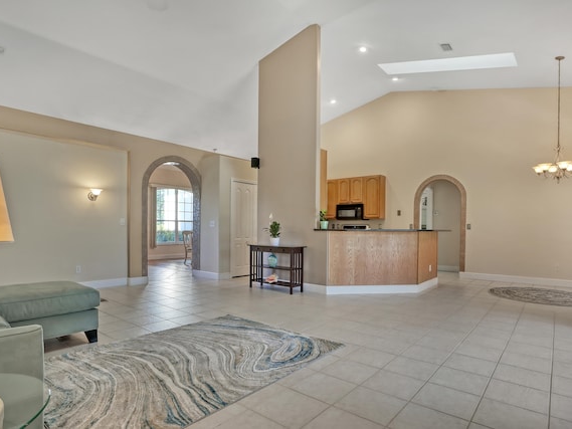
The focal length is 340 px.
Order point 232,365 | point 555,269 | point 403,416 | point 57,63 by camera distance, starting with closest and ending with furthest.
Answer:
point 403,416 → point 232,365 → point 57,63 → point 555,269

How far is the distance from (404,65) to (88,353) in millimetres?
7088

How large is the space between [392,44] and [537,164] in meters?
3.76

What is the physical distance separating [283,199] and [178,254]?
6.60m

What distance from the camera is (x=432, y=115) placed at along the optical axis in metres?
7.73

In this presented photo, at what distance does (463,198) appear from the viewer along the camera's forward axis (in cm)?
736

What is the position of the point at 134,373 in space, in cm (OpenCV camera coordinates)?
(-113, 119, 257)

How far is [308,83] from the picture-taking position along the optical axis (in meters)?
5.87

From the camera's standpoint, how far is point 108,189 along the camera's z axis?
6.11m

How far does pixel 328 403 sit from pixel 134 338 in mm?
2133

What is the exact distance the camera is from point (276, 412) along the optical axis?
2050 mm

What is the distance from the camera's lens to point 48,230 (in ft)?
17.8

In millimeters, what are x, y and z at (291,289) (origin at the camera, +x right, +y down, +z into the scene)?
(85, 1224, 5515)

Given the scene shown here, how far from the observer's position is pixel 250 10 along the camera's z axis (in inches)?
185

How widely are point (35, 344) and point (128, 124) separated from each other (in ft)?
16.8

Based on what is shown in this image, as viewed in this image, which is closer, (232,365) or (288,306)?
(232,365)

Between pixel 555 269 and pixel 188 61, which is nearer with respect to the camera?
pixel 188 61

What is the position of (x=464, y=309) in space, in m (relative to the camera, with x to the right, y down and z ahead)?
(2.41, 1.29, 4.52)

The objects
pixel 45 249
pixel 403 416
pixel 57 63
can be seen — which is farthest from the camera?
pixel 45 249

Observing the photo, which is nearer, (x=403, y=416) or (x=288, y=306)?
(x=403, y=416)

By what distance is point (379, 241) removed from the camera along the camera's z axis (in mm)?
5587

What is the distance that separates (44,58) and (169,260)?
7.31 m

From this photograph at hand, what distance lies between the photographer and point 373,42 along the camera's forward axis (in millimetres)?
5842
